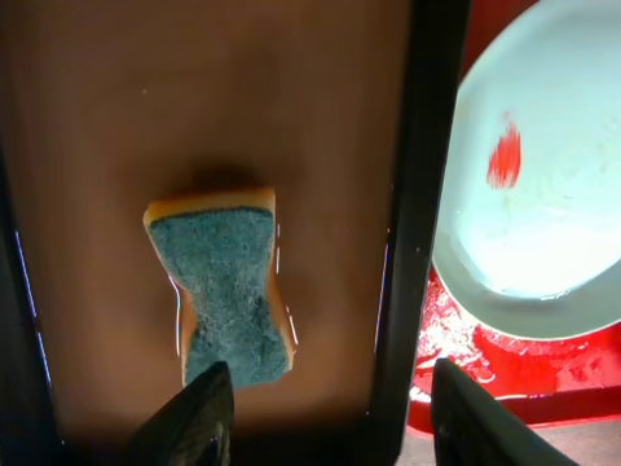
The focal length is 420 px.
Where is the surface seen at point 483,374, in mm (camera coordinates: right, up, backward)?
(111, -91, -263)

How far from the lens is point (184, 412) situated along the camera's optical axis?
0.07 metres

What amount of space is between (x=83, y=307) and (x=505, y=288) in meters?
0.23

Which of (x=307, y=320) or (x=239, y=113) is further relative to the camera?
(x=307, y=320)

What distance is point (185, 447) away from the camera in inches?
2.68

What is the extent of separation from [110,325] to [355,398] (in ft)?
0.47

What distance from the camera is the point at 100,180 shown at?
19.4cm

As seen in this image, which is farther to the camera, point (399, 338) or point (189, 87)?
point (399, 338)

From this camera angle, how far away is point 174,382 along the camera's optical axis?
235 mm

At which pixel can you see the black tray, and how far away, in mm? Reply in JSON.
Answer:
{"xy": [405, 194], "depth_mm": 206}

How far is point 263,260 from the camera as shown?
183mm

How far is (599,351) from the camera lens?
0.883ft

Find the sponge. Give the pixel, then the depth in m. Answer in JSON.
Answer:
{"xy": [224, 291], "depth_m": 0.183}

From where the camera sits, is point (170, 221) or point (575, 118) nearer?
point (170, 221)

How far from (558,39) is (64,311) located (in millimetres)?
276

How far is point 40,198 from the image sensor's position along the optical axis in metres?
0.19

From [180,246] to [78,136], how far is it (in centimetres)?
6.9

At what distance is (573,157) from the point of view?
21.7 cm

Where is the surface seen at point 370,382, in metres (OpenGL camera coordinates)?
(0.037, -0.091, -0.253)
